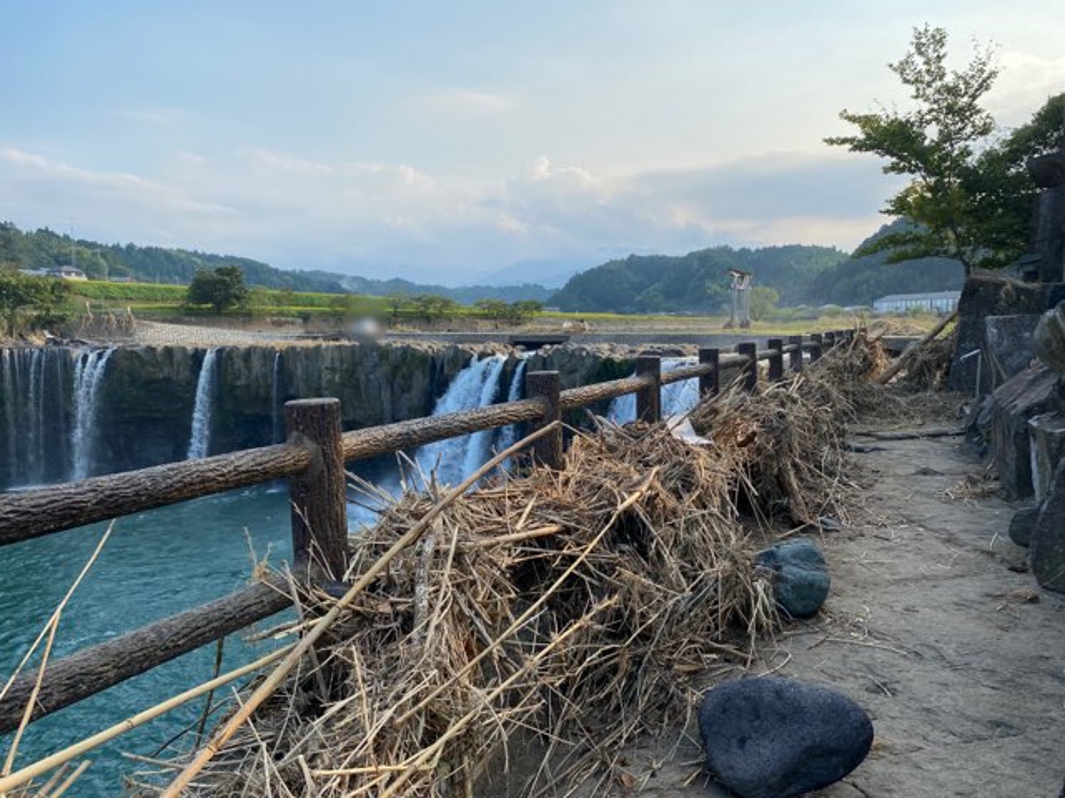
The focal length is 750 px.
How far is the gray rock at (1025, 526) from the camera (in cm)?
400.4
